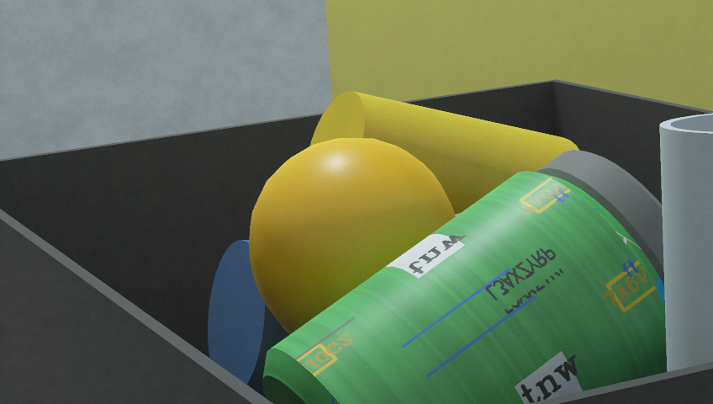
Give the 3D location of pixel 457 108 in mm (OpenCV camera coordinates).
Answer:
(47, -44, 821)

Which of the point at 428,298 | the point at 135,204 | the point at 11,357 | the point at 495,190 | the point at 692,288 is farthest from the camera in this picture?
the point at 135,204

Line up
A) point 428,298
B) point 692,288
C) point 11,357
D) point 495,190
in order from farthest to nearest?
point 11,357 → point 495,190 → point 428,298 → point 692,288

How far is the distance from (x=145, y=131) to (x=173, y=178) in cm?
248.6

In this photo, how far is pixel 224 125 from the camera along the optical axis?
322.0 centimetres

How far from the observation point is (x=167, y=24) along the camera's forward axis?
3185 millimetres

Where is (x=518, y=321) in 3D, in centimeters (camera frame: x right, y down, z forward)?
(4.8, 3.5, 52.3)

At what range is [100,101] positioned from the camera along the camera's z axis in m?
3.224

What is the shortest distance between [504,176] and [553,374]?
0.185 meters

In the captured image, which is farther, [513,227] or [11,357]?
[11,357]

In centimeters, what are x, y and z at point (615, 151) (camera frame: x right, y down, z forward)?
(11.8, -2.3, 80.0)

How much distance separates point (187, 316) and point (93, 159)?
0.084 m

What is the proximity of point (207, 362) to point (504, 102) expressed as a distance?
415 mm

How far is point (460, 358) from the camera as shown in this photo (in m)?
0.517

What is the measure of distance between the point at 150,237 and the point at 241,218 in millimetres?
43

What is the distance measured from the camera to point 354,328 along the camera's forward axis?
1.731ft

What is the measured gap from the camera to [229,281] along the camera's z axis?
2.278 feet

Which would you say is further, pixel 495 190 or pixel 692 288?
pixel 495 190

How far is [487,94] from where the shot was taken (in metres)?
0.827

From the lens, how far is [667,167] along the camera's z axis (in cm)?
49.3

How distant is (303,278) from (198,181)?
0.590 ft

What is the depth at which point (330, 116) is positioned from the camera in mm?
706
